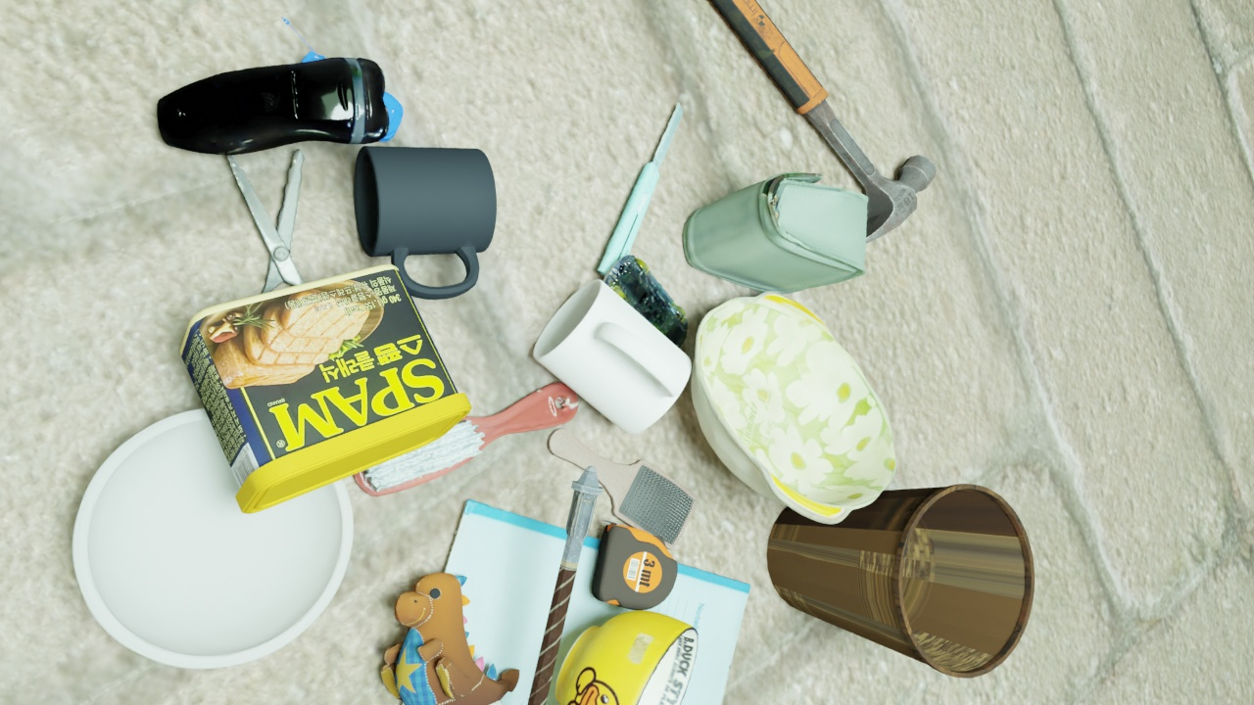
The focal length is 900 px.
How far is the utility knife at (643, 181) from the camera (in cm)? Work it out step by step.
Edges: (679, 103), (604, 277)
Real size parallel to the image plane ≈ 15.1 cm
Apparent size = √((679 - 604)² + (277 - 103)²) = 189 px
Depth = focal length · real size / apparent size = 900 · 15.1 / 189 = 71.9 cm
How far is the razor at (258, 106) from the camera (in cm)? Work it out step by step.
Edges: (156, 117), (382, 97)
Real size parallel to the image plane ≈ 14.2 cm
Apparent size = √((382 - 156)² + (117 - 97)²) = 227 px
Depth = focal length · real size / apparent size = 900 · 14.2 / 227 = 56.3 cm
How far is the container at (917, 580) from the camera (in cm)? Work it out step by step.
Edges: (770, 580), (1034, 580)
Real size parallel to the image plane ≈ 20.4 cm
Apparent size = 1034 - 770 = 264 px
Depth = focal length · real size / apparent size = 900 · 20.4 / 264 = 69.5 cm
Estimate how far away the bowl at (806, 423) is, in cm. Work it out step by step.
Edges: (721, 303), (850, 513)
Real size parallel to the image plane ≈ 19.2 cm
Apparent size = √((850 - 721)² + (513 - 303)²) = 246 px
Depth = focal length · real size / apparent size = 900 · 19.2 / 246 = 70.2 cm
